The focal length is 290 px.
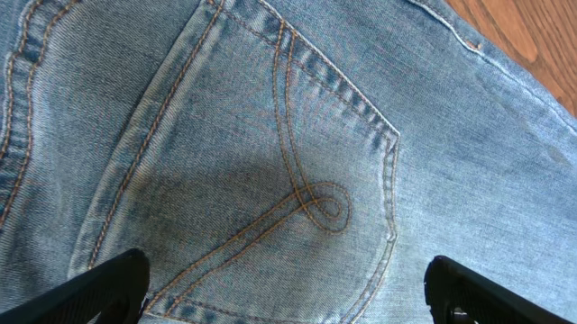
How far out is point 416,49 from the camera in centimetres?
16.5

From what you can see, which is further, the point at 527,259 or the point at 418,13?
the point at 527,259

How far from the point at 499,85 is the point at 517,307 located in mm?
169

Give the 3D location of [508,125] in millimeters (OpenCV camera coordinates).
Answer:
(145, -25, 192)

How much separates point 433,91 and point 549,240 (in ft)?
0.53

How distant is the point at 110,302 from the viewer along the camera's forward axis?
76mm

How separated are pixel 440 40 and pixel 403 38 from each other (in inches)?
0.98

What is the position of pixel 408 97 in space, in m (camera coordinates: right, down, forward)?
(0.069, -0.038, 0.168)

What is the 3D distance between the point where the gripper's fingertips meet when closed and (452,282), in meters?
0.05

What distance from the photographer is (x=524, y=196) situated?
0.681 ft

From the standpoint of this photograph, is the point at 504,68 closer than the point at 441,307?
No

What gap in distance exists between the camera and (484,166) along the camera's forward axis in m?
0.19

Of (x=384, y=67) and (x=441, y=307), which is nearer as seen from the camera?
(x=441, y=307)

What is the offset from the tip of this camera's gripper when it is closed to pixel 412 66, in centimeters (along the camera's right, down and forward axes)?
(7.1, -8.9, 7.1)

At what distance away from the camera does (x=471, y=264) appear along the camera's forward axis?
207 millimetres

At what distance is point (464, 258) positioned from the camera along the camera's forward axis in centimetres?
20.4

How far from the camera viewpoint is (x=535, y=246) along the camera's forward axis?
0.22 metres

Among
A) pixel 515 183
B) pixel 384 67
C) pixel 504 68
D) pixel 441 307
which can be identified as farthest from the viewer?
pixel 515 183

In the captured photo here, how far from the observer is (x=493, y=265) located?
0.700 ft

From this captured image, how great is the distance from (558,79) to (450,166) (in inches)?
3.84

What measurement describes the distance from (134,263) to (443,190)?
177 mm

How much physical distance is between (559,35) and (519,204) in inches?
4.52

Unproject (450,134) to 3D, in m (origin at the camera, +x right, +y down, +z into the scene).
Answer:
(0.100, -0.018, 0.182)

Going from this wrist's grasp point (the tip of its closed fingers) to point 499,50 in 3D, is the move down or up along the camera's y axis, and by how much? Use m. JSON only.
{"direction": "up", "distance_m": 0.103}

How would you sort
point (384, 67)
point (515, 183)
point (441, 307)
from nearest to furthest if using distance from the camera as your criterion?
point (441, 307) → point (384, 67) → point (515, 183)

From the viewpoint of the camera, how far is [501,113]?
0.19 meters
